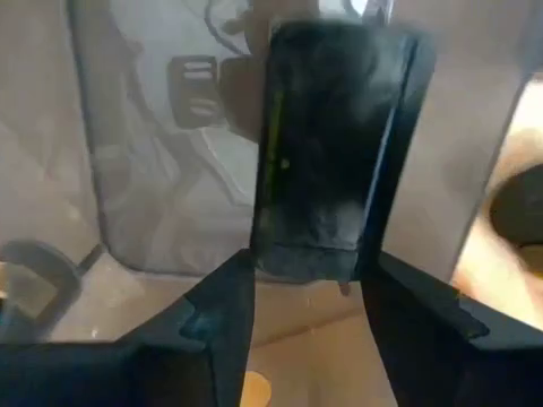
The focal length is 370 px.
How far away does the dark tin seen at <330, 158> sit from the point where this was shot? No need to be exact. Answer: Estimated at 8cm.
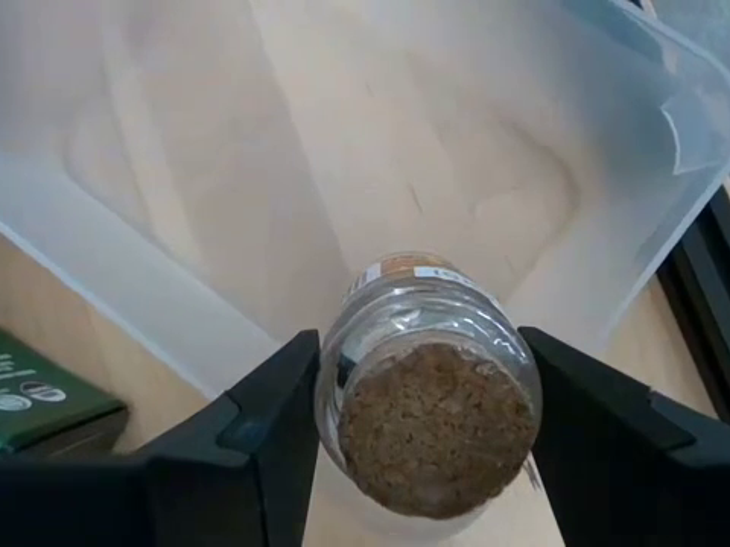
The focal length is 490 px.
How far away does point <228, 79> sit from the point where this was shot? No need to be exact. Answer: Estimated at 18cm.
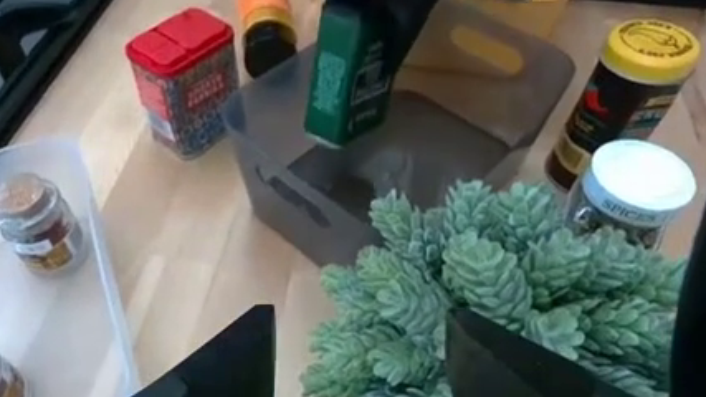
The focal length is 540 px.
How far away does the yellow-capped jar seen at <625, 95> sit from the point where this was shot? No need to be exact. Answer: Estimated at 33cm.
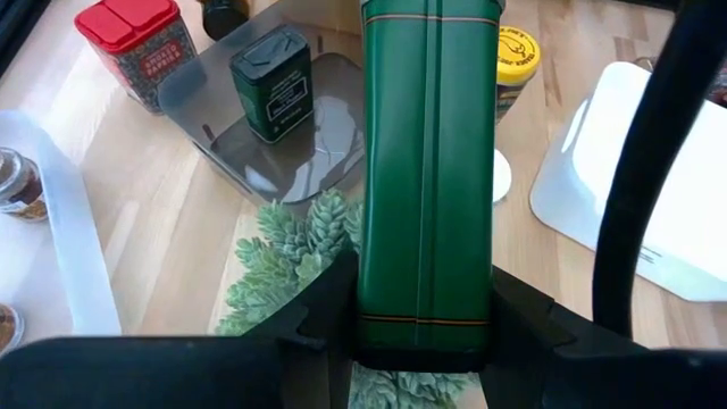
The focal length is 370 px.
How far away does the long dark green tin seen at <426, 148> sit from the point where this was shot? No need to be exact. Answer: Estimated at 8cm.
